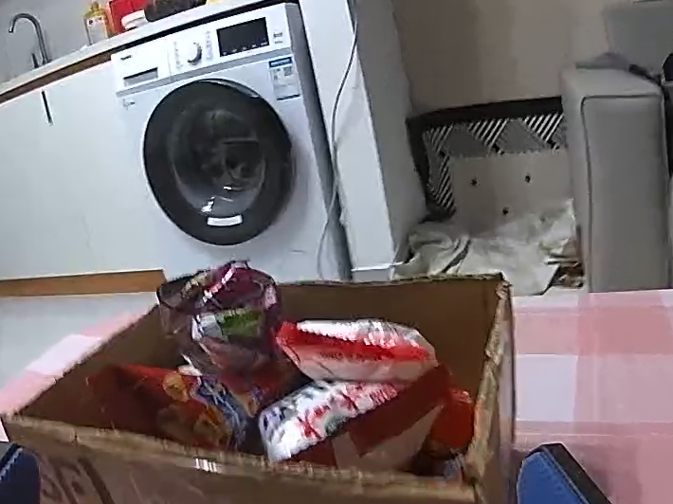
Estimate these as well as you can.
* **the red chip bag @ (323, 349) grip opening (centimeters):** 3
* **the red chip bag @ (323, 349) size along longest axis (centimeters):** 7
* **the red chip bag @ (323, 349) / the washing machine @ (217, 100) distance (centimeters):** 160
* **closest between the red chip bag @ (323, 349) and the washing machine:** red chip bag
